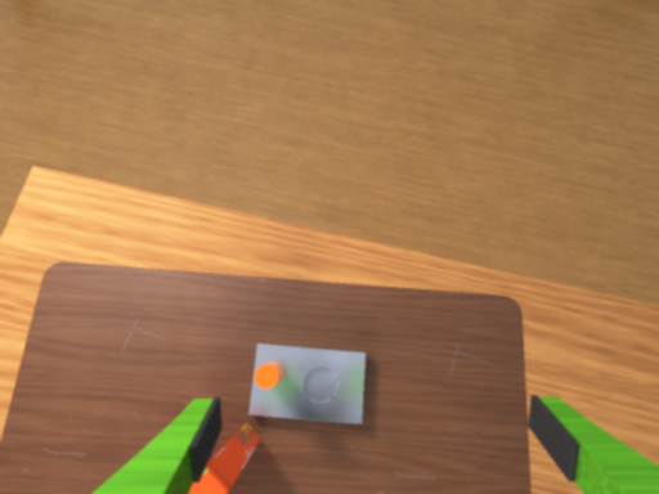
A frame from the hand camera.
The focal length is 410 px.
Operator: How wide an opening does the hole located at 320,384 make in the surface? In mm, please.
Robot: around 25 mm
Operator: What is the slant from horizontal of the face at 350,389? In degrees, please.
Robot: around 0 degrees
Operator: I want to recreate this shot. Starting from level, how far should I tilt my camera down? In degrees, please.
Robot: around 75 degrees
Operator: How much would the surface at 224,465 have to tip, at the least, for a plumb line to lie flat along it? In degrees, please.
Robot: around 0 degrees
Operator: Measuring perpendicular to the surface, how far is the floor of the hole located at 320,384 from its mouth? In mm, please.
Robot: around 3 mm
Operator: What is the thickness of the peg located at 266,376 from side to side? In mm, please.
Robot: around 15 mm
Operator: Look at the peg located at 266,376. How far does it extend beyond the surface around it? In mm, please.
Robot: around 47 mm
